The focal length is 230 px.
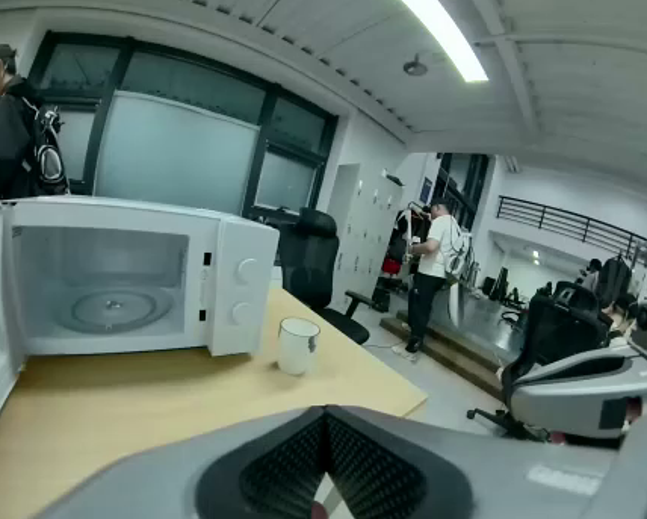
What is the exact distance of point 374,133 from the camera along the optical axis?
271.1 centimetres

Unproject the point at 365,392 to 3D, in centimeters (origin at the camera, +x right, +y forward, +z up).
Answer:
(8.4, 39.0, -25.5)

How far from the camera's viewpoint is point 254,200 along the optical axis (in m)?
2.408

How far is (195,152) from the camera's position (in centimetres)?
194.7

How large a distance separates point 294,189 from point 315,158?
45.7cm

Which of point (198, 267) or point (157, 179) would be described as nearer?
point (198, 267)

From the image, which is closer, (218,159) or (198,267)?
(198,267)

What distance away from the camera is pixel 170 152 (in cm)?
180.5

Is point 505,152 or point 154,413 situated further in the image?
point 505,152

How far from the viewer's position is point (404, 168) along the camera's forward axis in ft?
10.507

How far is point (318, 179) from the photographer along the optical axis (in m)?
2.740

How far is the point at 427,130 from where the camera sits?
9.371 ft

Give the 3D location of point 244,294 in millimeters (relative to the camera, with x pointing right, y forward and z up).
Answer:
(-132, 362, -56)

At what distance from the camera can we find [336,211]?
2.515 metres

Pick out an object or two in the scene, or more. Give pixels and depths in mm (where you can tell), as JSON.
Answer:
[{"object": "glass turntable", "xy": [109, 310]}, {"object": "person", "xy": [9, 126]}, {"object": "cup", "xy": [300, 345], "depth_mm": 370}]

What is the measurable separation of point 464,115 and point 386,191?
1.253 m

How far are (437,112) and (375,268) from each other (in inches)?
79.21

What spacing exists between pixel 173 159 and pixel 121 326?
2.138m
